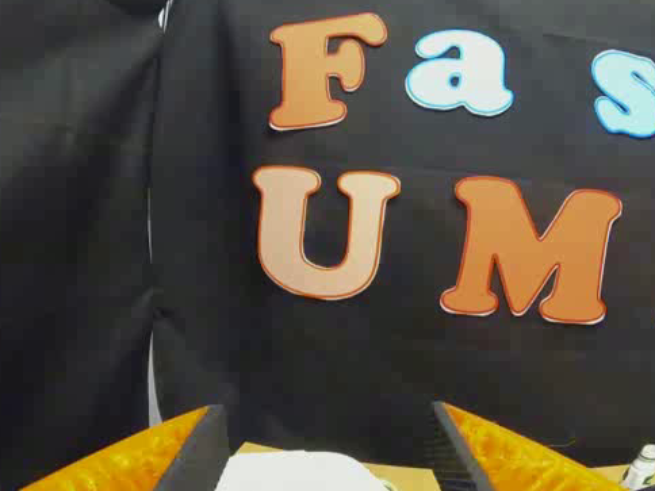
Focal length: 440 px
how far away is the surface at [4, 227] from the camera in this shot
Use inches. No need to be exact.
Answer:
about 23 inches
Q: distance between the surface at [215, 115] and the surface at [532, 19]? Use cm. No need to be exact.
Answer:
about 79 centimeters
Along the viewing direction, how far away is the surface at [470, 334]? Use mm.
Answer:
about 825 millimeters
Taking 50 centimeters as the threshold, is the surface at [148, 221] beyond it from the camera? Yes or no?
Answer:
yes
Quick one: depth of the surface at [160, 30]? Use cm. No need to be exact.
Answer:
about 95 centimeters
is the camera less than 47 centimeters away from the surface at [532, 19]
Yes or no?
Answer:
no
